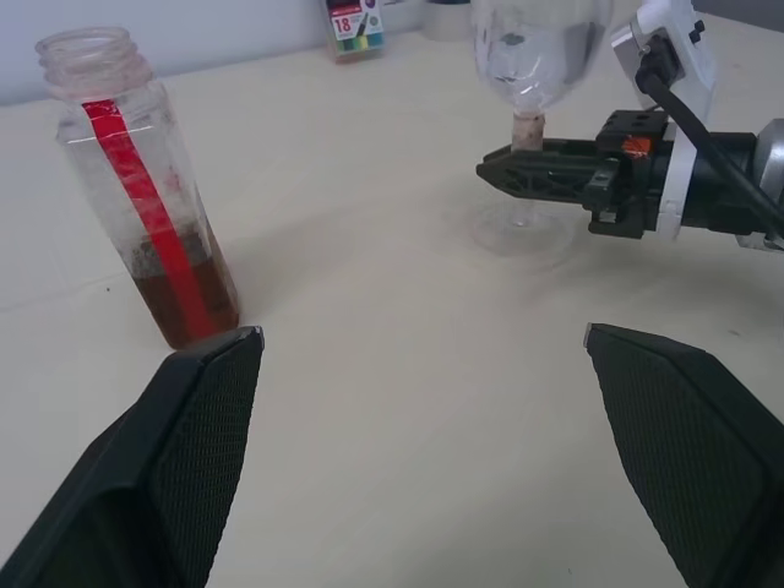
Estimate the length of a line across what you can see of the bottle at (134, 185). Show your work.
Actual size ≈ 4.4 cm
Endpoints: (90, 201), (188, 166)
Size in pixels = √((188 − 90)² + (201 − 166)²) = 104 px
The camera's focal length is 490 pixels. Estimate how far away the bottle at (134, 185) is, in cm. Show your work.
Distance = focal length × actual size / size in pixels = 490 × 4.4 / 104 = 20.7 cm
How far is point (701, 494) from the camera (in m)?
0.067
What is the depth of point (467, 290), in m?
0.306
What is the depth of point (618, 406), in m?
0.091
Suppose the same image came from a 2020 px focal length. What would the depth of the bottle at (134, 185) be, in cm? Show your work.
Distance = focal length × actual size / size in pixels = 2020 × 4.4 / 104 = 85.5 cm
